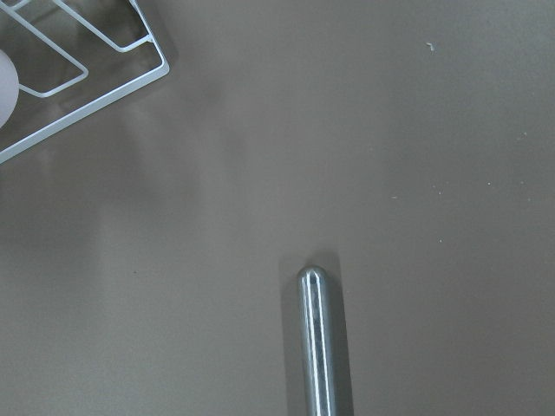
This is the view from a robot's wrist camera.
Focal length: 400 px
In camera coordinates, the spot at (x=40, y=342) has a depth of 32cm.
By my estimate, the spot at (x=250, y=229) is 32cm from the camera.
The range from the camera to the spot at (x=59, y=239) is 32cm.
The range from the camera to the spot at (x=450, y=182) is 32cm.
The spot at (x=11, y=275) appears at a camera distance of 32cm.
